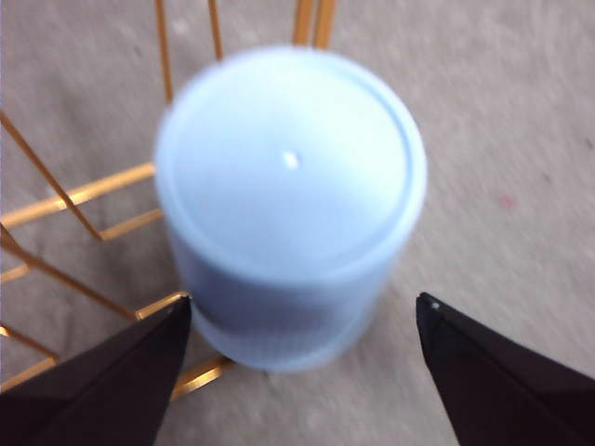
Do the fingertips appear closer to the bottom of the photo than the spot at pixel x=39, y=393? No
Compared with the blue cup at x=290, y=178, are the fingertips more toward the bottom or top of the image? Bottom
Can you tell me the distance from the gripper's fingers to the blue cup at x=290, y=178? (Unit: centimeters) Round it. Around 6 centimeters
